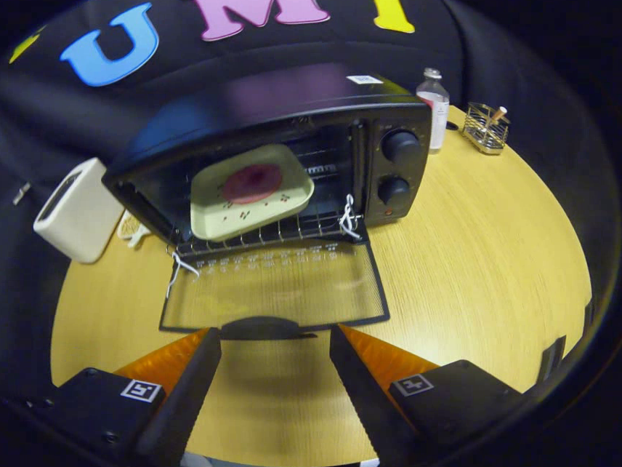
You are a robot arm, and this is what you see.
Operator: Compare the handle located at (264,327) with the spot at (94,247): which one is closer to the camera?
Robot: The handle located at (264,327) is nearer.
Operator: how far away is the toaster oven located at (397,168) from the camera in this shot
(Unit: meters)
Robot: Estimated at 0.229 metres.
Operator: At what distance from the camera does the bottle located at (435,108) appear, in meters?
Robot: Around 0.316 metres.
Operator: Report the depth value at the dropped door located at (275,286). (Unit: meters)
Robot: Close to 0.288 metres.
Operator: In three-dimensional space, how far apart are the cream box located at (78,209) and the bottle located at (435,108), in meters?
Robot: Best guess: 0.698 metres.
